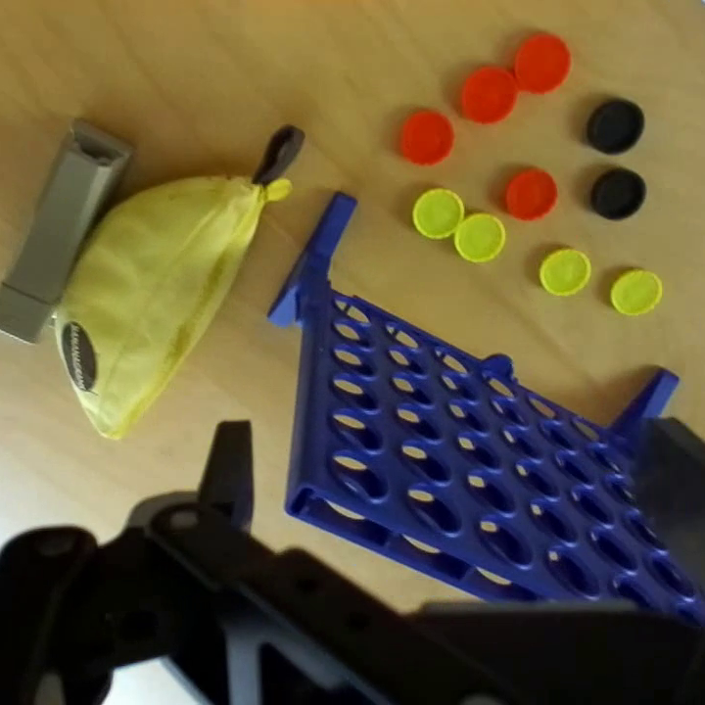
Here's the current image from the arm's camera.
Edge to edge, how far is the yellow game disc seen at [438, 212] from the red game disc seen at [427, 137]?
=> About 1.8cm
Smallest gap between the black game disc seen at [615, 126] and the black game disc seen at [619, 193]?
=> About 1.1cm
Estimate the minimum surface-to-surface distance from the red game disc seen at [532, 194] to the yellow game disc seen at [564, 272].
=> About 2.7cm
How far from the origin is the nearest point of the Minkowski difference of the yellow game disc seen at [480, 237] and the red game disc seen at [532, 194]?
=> About 0.9cm
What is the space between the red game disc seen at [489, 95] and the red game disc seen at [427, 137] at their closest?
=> About 1.1cm
